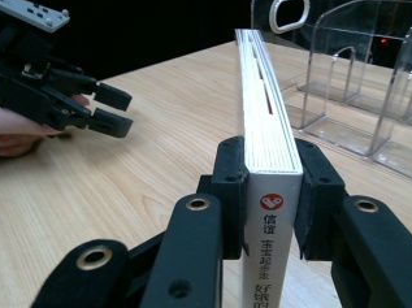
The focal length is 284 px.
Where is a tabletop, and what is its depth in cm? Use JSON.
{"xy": [129, 165], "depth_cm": 29.3}
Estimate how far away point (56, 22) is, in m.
0.245
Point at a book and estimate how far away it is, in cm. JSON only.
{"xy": [263, 118], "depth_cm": 11.5}
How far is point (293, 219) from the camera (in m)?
0.088
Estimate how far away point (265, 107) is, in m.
0.128
